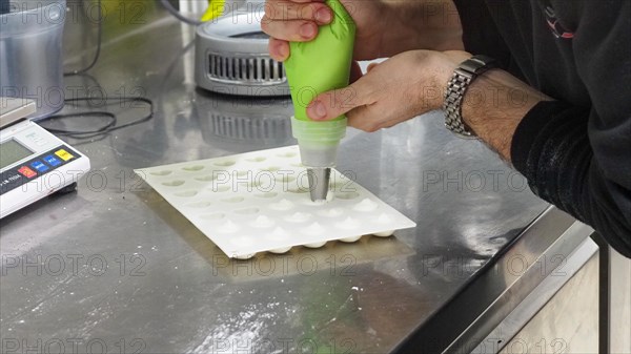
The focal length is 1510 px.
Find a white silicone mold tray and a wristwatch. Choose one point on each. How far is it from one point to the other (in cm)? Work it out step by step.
White silicone mold tray: at (268, 203), depth: about 137.6 cm
Wristwatch: at (460, 91), depth: about 133.9 cm
Gap in the image plane: about 19.7 cm
Depth gap = 137.6 - 133.9 = 3.7 cm
Distance = sqrt(gap in the image plane^2 + depth gap^2) = sqrt(19.7^2 + 3.7^2) = 20.0 cm
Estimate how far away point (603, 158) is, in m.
1.183
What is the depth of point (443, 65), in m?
1.357
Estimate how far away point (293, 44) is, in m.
1.316
